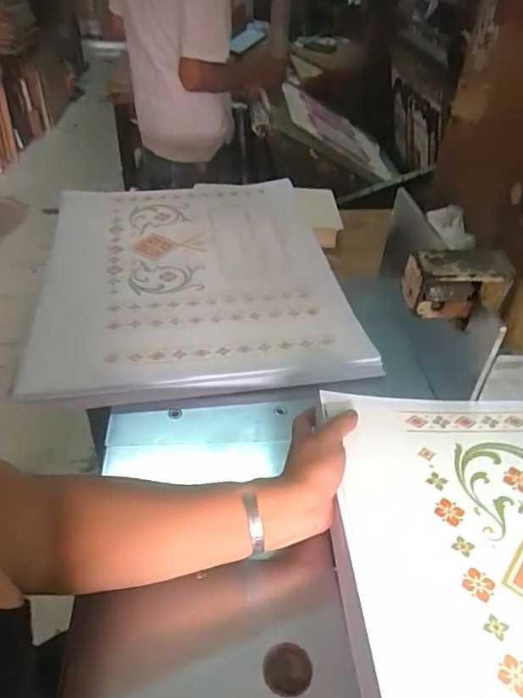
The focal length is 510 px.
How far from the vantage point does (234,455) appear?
630 mm

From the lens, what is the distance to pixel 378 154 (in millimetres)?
1708

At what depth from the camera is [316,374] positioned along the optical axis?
0.682 meters

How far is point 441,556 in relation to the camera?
44.9 centimetres

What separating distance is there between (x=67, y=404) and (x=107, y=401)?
50 mm

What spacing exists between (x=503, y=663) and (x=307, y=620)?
16.0 cm

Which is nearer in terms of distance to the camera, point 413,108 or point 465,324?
point 465,324

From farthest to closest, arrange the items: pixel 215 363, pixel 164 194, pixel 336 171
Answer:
pixel 336 171 → pixel 164 194 → pixel 215 363

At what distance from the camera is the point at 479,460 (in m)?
0.533

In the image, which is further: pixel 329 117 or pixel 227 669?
pixel 329 117

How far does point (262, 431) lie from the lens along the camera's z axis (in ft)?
2.105

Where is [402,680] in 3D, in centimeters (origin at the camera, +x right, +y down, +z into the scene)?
(10.7, 25.2, 38.1)

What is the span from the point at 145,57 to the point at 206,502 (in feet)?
4.338

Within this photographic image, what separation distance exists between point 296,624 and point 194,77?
4.281ft

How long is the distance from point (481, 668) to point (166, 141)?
57.68 inches

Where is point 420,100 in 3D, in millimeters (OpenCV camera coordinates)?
(453, -709, 1485)

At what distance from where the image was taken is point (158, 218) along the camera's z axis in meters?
0.971

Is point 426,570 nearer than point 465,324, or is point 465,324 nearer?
point 426,570

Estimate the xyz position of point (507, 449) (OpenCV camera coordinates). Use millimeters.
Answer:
(265, 108, 548)

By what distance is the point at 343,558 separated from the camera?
1.554 ft

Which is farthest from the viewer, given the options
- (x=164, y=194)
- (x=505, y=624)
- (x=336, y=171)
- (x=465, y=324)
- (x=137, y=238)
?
(x=336, y=171)

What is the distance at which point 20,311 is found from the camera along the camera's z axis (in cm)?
202.3

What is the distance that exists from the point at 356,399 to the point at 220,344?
0.222m
